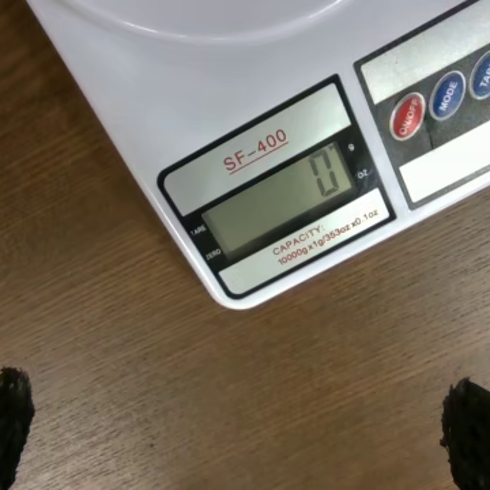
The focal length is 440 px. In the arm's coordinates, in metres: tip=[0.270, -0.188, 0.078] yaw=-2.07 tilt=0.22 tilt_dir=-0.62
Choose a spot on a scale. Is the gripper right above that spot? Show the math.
Scale: at (309, 117)
Spot straight below the gripper: (237, 289)
Gap right in the picture ≈ 0.023 m
Gap up in the picture ≈ 0.062 m
Picture right, in the arm's axes = (cos(yaw), sin(yaw)) = (cos(-2.07), sin(-2.07)) = (-0.479, -0.878)
Picture up, in the arm's axes = (-sin(yaw), cos(yaw)) = (0.878, -0.479)
Move = gap right × picture right + gap up × picture up = 0.023 × (-0.479, -0.878) + 0.062 × (0.878, -0.479) = (0.043, -0.050) m
New position = tip + move = (0.270, -0.188) + (0.043, -0.050) = (0.313, -0.238) m
Distance to move = √(0.043² + (-0.050)²) = 0.066 m
Lined up (within 0.02 m)? 0.066 ≥ 0.02, so no
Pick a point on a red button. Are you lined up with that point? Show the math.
Red button: at (406, 117)
Spot straight below the gripper: (237, 289)
Gap right in the picture ≈ 0.057 m
Gap up in the picture ≈ 0.063 m
Picture right, in the arm's axes = (cos(yaw), sin(yaw)) = (cos(-2.07), sin(-2.07)) = (-0.479, -0.878)
Picture up, in the arm's axes = (-sin(yaw), cos(yaw)) = (0.878, -0.479)
Move = gap right × picture right + gap up × picture up = 0.057 × (-0.479, -0.878) + 0.063 × (0.878, -0.479) = (0.028, -0.080) m
New position = tip + move = (0.270, -0.188) + (0.028, -0.080) = (0.298, -0.268) m
Distance to move = √(0.028² + (-0.080)²) = 0.085 m
Lined up (within 0.02 m)? 0.085 ≥ 0.02, so no
